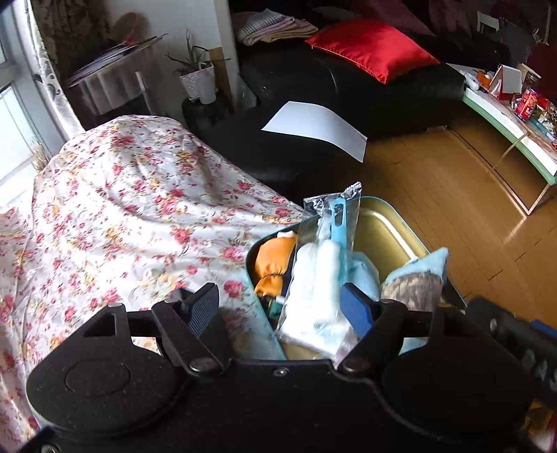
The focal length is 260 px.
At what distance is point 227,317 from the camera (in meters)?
0.255

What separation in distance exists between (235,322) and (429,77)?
3.470 ft

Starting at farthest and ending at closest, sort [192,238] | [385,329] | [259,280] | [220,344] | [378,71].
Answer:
[378,71] > [192,238] > [259,280] > [220,344] > [385,329]

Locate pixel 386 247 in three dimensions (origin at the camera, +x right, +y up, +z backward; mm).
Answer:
(132, -26, -304)

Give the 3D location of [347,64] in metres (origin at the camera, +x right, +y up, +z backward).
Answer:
(0.229, 0.548, -0.738)

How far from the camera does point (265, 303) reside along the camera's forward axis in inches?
9.81

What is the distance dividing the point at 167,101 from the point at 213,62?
9.02 inches

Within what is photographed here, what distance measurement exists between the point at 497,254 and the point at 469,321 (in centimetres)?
86.8

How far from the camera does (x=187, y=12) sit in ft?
2.137

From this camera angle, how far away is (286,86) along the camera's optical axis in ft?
2.329

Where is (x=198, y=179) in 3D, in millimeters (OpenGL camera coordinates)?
(-131, 75, -398)

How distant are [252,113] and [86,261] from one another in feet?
1.826

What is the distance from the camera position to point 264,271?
10.29 inches

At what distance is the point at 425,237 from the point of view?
70.7 cm

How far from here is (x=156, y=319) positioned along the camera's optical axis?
7.9 centimetres

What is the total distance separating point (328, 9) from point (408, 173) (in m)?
1.307

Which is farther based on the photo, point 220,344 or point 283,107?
point 283,107

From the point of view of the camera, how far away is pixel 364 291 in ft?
0.733

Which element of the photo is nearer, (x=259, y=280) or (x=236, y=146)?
(x=259, y=280)

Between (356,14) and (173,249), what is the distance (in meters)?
1.785

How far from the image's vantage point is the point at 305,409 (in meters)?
0.045

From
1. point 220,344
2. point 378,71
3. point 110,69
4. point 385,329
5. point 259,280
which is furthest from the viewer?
point 378,71

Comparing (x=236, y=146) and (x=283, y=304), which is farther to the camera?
(x=236, y=146)
